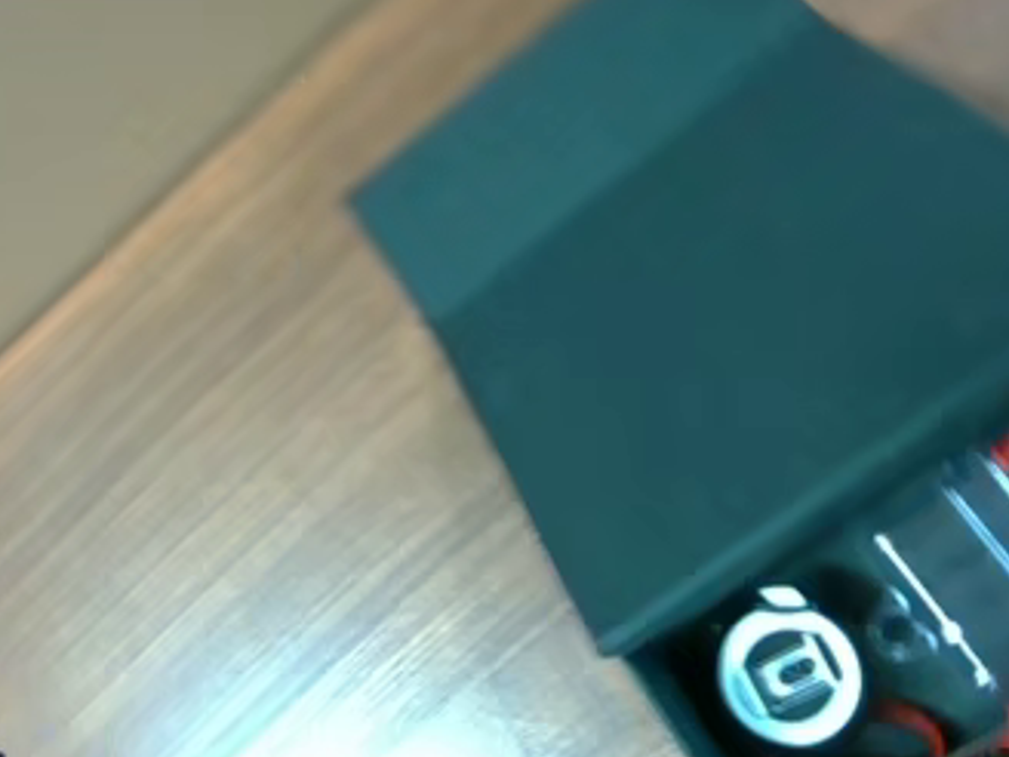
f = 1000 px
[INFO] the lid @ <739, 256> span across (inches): 8
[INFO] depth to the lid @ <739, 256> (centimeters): 35
